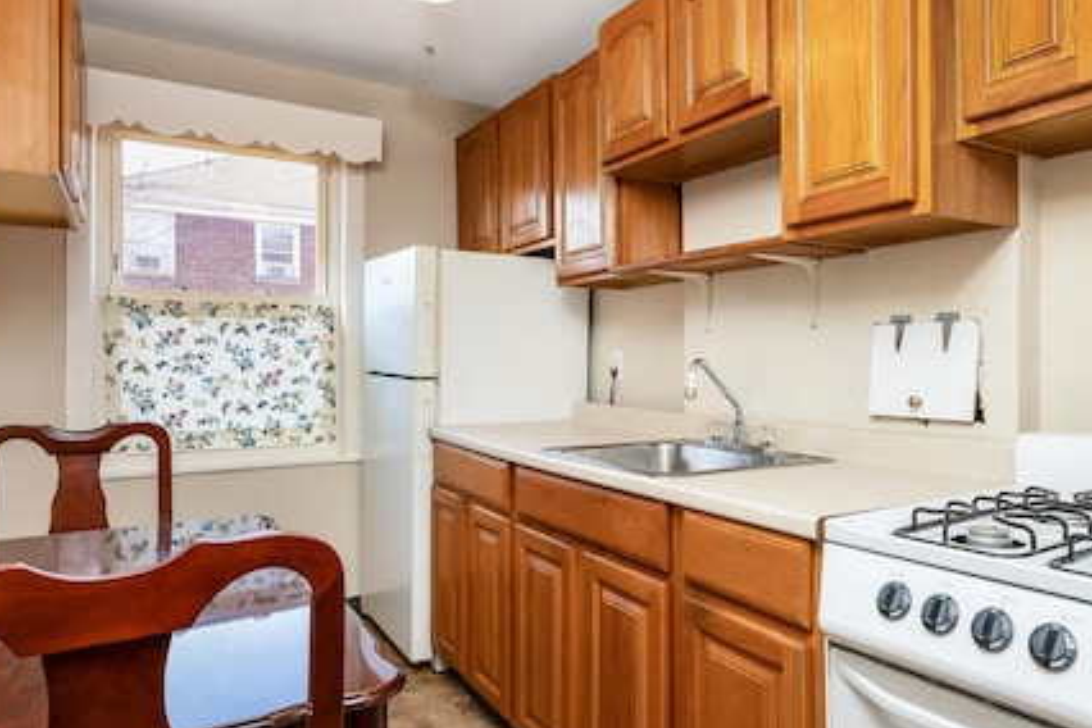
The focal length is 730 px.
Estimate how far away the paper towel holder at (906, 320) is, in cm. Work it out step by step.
Opposite edges: (888, 322), (960, 318)
Actual size ≈ 17.9 cm
Apparent size = sqrt((960 - 888)^2 + (322 - 318)^2) = 72 px
Distance = focal length * actual size / apparent size = 730 * 17.9 / 72 = 181.5 cm
